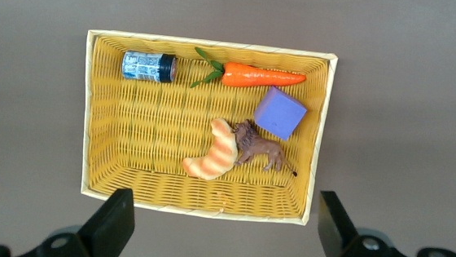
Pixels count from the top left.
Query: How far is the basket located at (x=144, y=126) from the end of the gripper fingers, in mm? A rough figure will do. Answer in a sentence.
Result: The distance separating the basket located at (x=144, y=126) from the fingertips is 443mm.
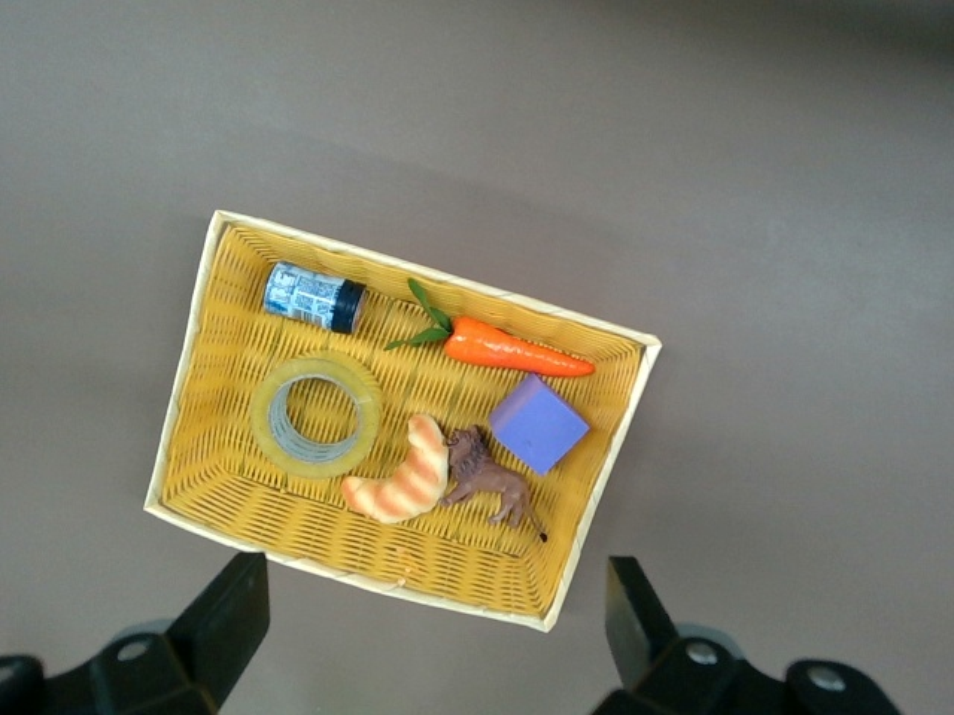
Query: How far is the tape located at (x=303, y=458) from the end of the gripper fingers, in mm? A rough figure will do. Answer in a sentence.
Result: The distance separating the tape located at (x=303, y=458) from the fingertips is 389mm.
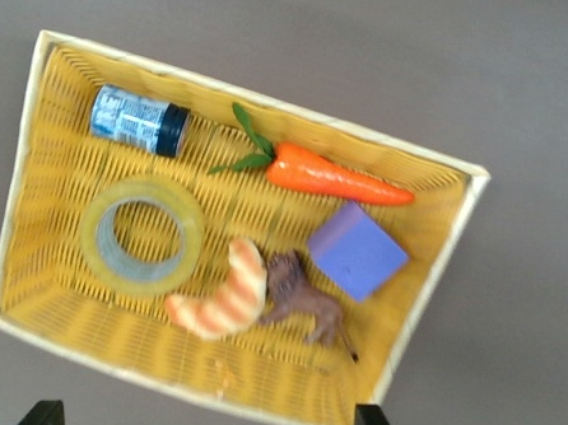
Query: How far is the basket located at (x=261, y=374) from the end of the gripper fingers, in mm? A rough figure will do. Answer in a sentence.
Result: The distance separating the basket located at (x=261, y=374) from the fingertips is 357mm.
